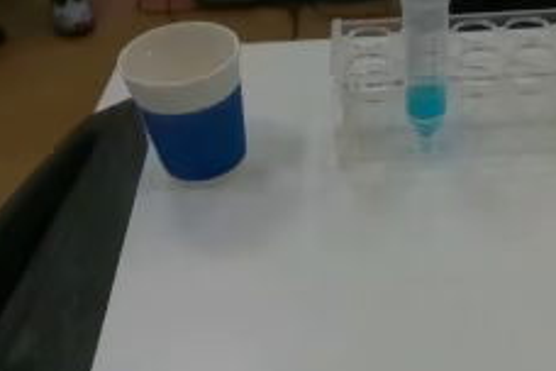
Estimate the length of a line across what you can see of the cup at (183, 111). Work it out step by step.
Actual span ≈ 10.6 cm
Edges: (178, 25), (188, 181)
Apparent span = √((188 - 178)² + (181 - 25)²) = 156 px
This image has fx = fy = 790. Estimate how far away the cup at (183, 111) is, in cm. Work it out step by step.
Depth = focal length · actual span / apparent span = 790 · 10.6 / 156 = 53.7 cm
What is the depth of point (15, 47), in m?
2.137
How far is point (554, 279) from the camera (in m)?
0.469
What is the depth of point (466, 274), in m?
0.475
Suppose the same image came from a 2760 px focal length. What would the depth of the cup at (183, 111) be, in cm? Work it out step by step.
Depth = focal length · actual span / apparent span = 2760 · 10.6 / 156 = 187.5 cm
